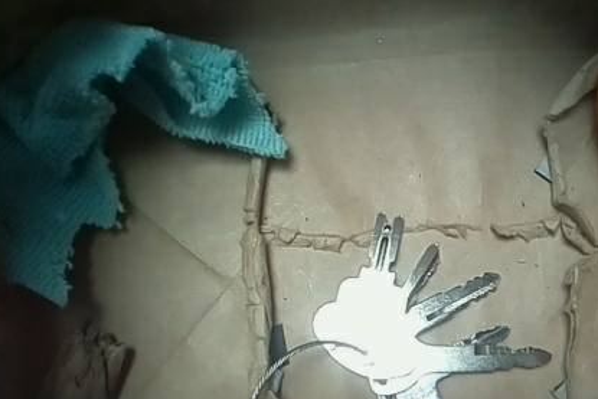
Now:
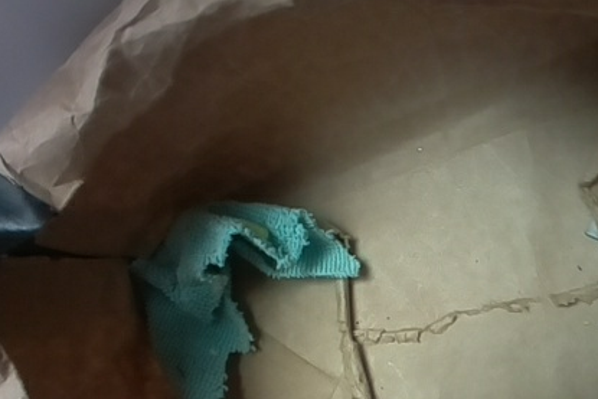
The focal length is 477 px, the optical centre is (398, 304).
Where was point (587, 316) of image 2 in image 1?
[523, 253]
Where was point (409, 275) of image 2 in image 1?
[341, 175]
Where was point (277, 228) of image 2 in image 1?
[200, 65]
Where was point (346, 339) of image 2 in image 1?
[252, 232]
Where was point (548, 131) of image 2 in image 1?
[516, 61]
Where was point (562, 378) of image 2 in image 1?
[490, 313]
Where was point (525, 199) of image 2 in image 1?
[482, 122]
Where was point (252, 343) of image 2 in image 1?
[120, 217]
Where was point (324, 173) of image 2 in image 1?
[260, 35]
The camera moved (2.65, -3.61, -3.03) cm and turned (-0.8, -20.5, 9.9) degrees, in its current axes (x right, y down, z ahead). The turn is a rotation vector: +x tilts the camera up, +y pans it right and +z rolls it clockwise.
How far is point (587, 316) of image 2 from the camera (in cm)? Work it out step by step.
Match in image 1: (523, 253)
Lens distortion: small
Without the rotation = (523, 253) rotated by (0.8, 20.5, -9.9) degrees = (719, 195)
Parallax in x = 719 - 587 = 132 px
Pixels from centre = 719 - 398 = 321 px
Depth = (focal length × move right - pixels from centre × move ahead) / parallax = (477 × 2.65 - 321 × (-3.03)) / 132 = (1264.05 - (-972.63)) / 132 = 2236.68 / 132 = 16.9 cm
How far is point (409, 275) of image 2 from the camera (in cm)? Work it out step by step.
Match in image 1: (341, 175)
Lens distortion: small
Without the rotation = (341, 175) rotated by (0.8, 20.5, -9.9) degrees = (491, 163)
Parallax in y = 163 - 275 = -112 px
Pixels from centre = 163 - 304 = -141 px
Depth = (focal length × move down - pixels from centre × move ahead) / parallax = (477 × (-3.61) - (-141) × (-3.03)) / (-112) = (-1721.97 - 427.23) / (-112) = -2149.2 / (-112) = 19.2 cm
